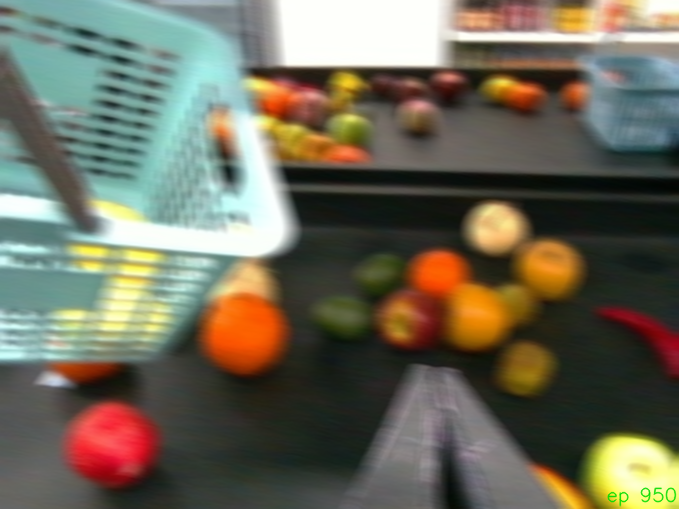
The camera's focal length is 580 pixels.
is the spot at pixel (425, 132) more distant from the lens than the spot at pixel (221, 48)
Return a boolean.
true
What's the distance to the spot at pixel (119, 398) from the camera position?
Approximately 695 mm.
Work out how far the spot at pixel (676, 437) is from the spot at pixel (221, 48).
Estimated: 607 mm.
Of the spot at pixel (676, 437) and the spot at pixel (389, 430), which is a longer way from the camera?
The spot at pixel (676, 437) sits farther back.
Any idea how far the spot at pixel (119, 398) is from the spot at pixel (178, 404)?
74 mm or so.
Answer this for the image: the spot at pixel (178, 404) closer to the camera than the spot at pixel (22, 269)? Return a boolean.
false
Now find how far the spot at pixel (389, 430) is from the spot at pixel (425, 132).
Looks like 1496 mm.
